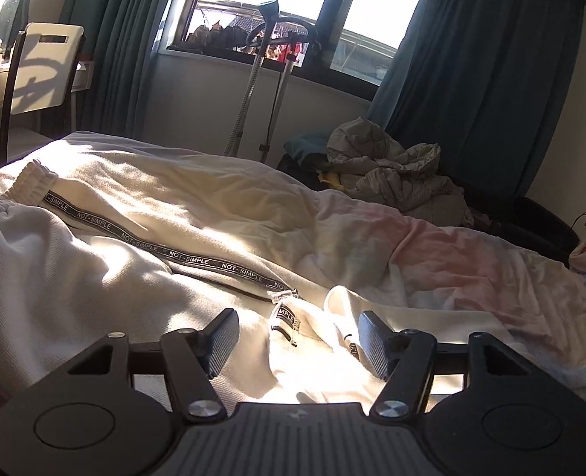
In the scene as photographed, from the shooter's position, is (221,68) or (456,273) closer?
(456,273)

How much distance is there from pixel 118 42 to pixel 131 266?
66.17 inches

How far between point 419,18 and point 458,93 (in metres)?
0.468

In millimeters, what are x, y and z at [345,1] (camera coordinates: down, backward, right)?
(-1316, -1401, 286)

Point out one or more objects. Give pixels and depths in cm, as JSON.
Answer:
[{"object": "bed", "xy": [494, 262], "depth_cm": 61.0}, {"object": "crutches", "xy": [251, 81], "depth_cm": 118.2}]

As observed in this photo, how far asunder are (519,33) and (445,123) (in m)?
0.832

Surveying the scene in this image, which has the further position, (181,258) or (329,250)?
(329,250)

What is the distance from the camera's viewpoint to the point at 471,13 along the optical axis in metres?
1.226

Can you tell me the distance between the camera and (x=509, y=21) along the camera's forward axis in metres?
1.206

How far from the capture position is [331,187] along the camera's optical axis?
1.283 metres

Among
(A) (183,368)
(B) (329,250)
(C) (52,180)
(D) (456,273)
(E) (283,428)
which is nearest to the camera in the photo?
(E) (283,428)

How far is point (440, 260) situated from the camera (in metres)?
0.555

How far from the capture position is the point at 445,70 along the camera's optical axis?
139.7 cm

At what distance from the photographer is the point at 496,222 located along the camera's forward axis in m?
1.138

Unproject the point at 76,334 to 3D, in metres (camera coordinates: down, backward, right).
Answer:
(0.058, -0.155, -0.131)

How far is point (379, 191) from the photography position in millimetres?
1182

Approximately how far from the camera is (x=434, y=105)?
1492mm

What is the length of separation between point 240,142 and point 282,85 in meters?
0.452
